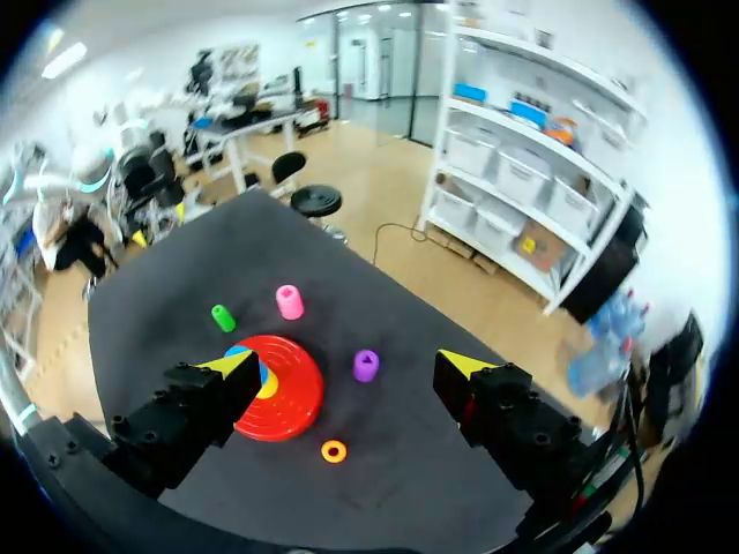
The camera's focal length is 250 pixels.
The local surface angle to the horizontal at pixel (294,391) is 1°.
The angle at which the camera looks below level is 49°.
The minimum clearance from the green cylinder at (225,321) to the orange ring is 24.6 cm.
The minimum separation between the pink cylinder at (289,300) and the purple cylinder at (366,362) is 13.2 cm.
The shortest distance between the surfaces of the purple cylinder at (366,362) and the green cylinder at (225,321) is 21.9 cm.
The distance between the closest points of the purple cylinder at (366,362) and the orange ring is 10.0 cm.
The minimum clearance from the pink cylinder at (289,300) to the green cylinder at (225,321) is 8.4 cm.
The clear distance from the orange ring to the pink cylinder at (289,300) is 21.3 cm.
